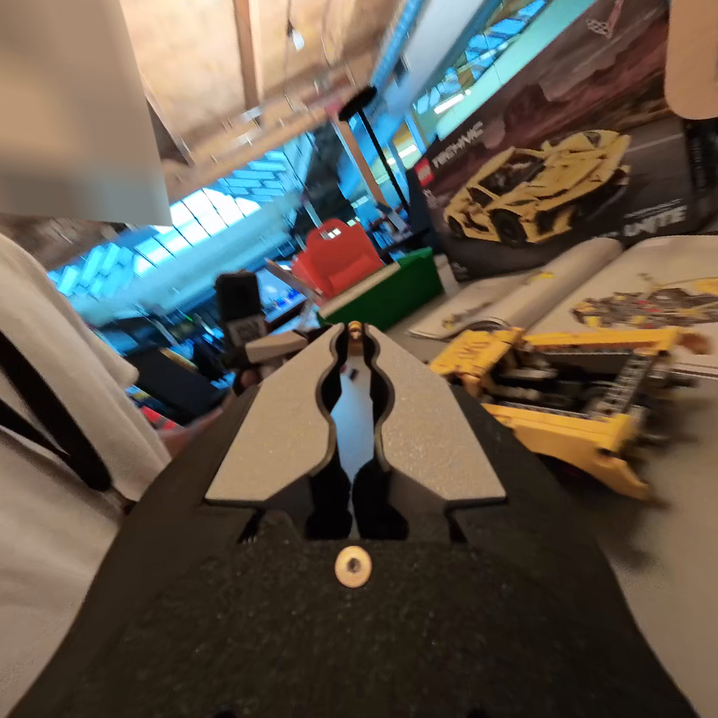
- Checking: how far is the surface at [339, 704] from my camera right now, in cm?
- 3.7 cm
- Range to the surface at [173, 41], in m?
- 3.003 m
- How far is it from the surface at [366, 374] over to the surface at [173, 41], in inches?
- 175.4 in
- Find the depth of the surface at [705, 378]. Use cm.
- 19.4 cm
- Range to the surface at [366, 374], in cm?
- 51.2 cm
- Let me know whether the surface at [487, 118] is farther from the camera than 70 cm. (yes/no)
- No
